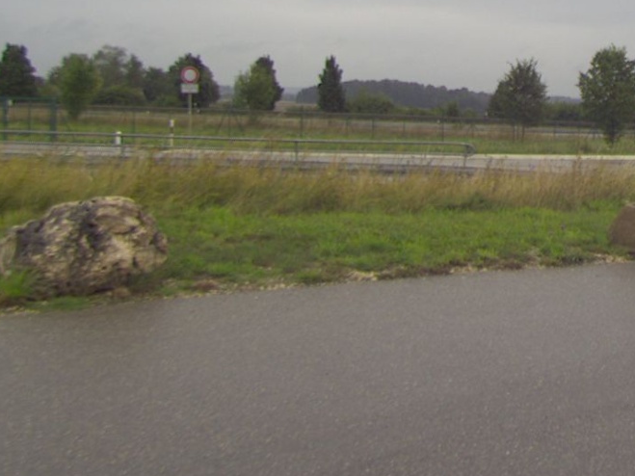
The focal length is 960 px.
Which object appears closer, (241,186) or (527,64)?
(241,186)

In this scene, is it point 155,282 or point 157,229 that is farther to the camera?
point 157,229

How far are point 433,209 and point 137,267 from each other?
166 inches

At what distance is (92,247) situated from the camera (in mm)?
6855

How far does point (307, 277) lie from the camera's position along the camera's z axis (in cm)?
737

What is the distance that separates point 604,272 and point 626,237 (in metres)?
1.15

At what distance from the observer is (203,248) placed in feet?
26.7

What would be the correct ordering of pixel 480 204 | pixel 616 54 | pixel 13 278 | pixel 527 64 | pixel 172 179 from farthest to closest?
pixel 527 64, pixel 616 54, pixel 480 204, pixel 172 179, pixel 13 278

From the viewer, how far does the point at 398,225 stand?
30.4ft

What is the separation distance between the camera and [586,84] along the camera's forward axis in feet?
141

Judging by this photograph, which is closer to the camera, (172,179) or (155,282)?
(155,282)

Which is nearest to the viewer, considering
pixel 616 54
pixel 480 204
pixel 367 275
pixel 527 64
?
pixel 367 275

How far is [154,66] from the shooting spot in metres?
36.8

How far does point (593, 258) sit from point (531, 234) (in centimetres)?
91

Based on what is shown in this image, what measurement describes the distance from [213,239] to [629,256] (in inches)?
144

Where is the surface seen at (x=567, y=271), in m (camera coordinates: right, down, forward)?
(2.05, 0.28, 7.76)

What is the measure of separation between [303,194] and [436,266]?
2646mm

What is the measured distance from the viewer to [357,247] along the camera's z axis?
27.4 ft

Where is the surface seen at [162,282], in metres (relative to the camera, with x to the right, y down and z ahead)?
(-1.05, 0.28, 7.16)

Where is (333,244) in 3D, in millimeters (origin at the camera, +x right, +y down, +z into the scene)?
(159, 52, 8392)

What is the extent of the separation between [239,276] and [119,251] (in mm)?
927

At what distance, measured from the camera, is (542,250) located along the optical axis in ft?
28.0

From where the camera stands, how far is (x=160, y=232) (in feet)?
27.8
